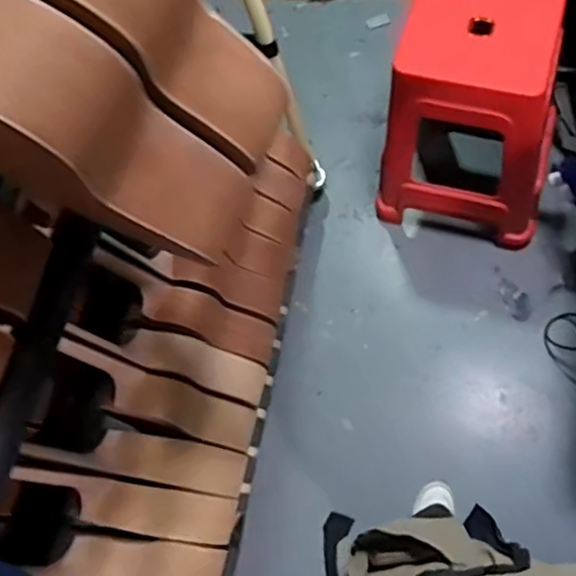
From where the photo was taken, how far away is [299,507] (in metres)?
1.32

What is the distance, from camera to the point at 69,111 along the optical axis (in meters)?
0.34

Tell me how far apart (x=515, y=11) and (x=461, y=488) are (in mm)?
937

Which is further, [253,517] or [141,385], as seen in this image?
[253,517]

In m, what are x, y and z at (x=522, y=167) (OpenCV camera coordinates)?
(0.453, -0.234, 1.143)

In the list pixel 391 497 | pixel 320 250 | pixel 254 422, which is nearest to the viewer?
pixel 254 422

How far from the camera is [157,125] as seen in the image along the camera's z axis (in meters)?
0.41

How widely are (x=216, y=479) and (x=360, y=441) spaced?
353mm

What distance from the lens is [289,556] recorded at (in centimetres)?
129.0

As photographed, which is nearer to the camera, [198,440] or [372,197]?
[198,440]

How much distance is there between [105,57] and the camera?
0.34m

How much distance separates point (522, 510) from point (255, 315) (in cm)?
66.0

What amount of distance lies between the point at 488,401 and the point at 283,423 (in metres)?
0.43

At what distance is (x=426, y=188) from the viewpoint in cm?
128.5

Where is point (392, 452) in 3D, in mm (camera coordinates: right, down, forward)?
(225, 347, 1322)

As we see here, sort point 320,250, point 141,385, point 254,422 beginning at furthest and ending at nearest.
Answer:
1. point 320,250
2. point 254,422
3. point 141,385

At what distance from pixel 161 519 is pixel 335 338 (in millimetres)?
519

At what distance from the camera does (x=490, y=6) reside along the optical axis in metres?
1.05

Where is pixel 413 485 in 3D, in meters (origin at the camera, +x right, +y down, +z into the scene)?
(0.265, 0.414, 1.303)

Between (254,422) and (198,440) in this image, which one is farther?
(254,422)

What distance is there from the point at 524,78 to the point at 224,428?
795 mm

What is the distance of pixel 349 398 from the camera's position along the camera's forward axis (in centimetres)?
135.2

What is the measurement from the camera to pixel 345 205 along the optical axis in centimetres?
148.2
